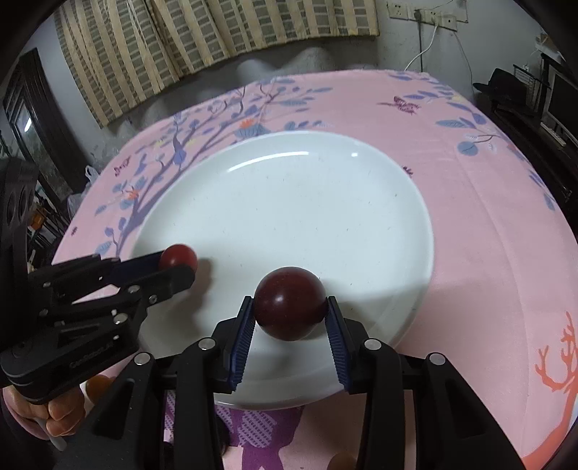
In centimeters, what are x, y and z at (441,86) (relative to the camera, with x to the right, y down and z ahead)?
(31.7, -33.5, 29.4)

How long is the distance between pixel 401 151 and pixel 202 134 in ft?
1.083

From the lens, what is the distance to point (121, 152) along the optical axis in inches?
18.55

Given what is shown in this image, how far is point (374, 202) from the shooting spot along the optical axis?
0.581 feet

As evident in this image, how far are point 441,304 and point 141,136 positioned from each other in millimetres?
732

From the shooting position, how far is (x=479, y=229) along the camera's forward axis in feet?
0.456

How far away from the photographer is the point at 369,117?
0.272 m

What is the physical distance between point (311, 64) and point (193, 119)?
0.631 m

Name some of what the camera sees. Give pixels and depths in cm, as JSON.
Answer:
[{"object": "red fruit", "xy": [178, 255], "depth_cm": 14.5}, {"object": "plate", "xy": [325, 202], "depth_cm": 19.4}]

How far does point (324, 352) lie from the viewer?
12.3 cm

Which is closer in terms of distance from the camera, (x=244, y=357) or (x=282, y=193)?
(x=244, y=357)

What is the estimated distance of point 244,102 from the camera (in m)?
0.386

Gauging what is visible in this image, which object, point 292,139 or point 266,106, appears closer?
point 292,139

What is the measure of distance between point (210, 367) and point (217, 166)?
0.224 m

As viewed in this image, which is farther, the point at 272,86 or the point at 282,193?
the point at 272,86

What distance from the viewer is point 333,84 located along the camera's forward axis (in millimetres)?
371

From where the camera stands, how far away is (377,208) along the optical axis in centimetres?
17.3

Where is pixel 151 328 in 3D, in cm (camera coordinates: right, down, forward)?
(-10.9, 6.4, 14.0)
